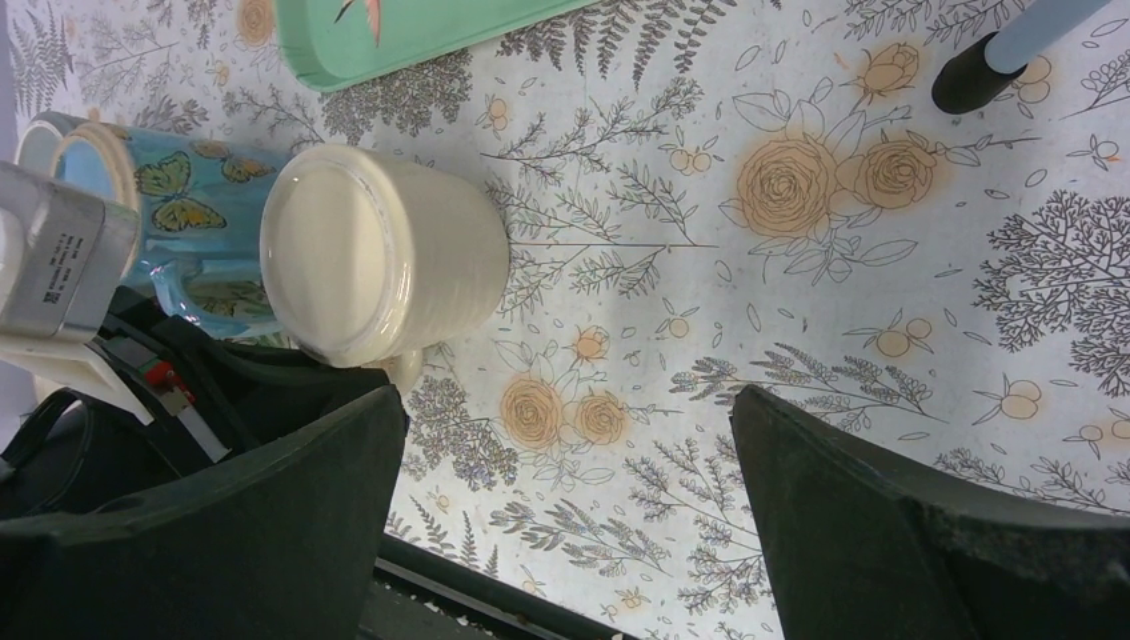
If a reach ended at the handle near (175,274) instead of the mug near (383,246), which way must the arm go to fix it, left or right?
right
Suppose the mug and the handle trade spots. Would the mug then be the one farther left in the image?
yes
